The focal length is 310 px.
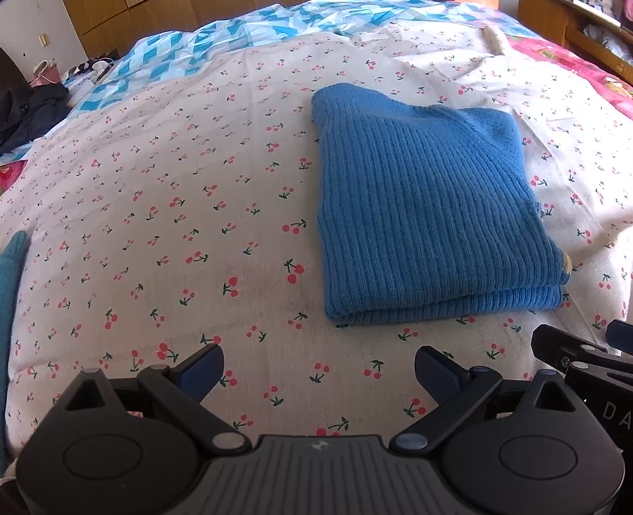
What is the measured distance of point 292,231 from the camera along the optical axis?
0.772 feet

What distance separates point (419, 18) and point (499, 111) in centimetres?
48.4

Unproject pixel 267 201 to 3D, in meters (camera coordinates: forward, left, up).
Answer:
(0.256, 0.041, 0.047)

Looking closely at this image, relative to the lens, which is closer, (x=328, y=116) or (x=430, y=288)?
(x=430, y=288)

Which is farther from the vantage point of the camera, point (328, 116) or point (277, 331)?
point (328, 116)

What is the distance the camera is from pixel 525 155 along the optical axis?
24.6cm

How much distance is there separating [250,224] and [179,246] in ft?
0.21

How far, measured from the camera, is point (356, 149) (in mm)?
215

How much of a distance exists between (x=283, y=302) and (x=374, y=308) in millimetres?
64

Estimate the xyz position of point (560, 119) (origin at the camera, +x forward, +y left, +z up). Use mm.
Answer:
(290, -326, 192)

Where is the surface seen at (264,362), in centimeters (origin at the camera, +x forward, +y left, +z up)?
(18.4, 3.3, -6.5)

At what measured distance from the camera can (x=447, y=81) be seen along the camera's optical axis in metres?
0.32

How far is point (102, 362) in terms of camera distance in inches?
7.46

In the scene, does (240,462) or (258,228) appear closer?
(240,462)

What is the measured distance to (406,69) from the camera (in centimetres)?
35.7

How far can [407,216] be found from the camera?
0.20m

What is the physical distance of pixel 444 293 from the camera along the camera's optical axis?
0.557 feet

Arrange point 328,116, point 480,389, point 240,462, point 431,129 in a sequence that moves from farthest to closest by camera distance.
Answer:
point 328,116
point 431,129
point 480,389
point 240,462

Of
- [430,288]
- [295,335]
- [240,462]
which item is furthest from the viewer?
[295,335]

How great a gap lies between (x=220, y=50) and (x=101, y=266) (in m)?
0.56

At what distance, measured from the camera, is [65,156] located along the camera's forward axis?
1.352 ft

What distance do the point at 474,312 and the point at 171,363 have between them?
0.21m

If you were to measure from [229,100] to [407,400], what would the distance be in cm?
41.1
